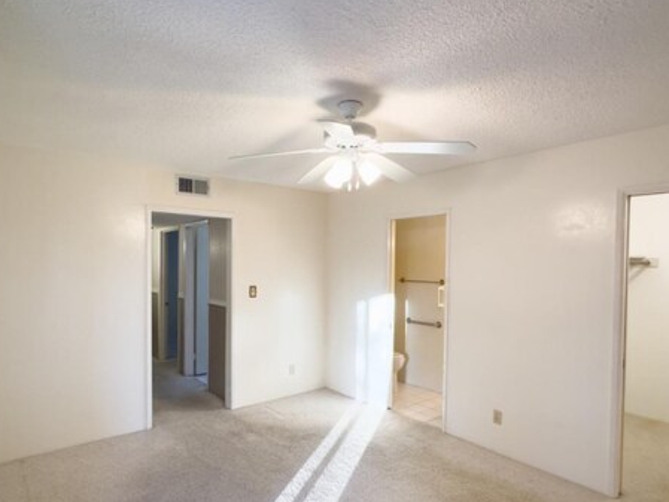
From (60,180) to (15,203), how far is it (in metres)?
0.35

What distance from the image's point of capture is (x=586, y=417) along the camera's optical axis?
9.54 feet

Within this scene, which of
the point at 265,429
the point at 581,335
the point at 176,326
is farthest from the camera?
the point at 176,326

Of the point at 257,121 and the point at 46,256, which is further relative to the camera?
the point at 46,256

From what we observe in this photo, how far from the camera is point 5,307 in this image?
10.6ft

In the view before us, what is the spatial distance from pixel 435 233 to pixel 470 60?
11.1 ft

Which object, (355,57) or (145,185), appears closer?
(355,57)

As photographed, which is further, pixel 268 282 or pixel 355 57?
pixel 268 282

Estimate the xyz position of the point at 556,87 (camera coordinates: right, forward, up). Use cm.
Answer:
(108, 223, 79)

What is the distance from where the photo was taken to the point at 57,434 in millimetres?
3392

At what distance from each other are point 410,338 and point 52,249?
390cm

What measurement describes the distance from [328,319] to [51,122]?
323cm

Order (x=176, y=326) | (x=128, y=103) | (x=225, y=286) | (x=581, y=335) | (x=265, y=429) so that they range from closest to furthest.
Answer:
1. (x=128, y=103)
2. (x=581, y=335)
3. (x=265, y=429)
4. (x=225, y=286)
5. (x=176, y=326)

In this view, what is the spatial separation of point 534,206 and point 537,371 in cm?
122

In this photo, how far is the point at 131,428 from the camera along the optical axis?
3.75 m

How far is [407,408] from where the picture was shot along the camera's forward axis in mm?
4463

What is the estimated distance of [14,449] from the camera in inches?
126

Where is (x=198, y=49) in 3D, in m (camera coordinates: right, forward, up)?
(-0.56, 1.93, 0.83)

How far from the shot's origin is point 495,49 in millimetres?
1890

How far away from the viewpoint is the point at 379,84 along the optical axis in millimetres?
2217

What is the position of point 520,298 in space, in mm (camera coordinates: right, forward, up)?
(1416, 3331, -370)

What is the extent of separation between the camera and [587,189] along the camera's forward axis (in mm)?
3011

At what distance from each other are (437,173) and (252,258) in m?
2.00
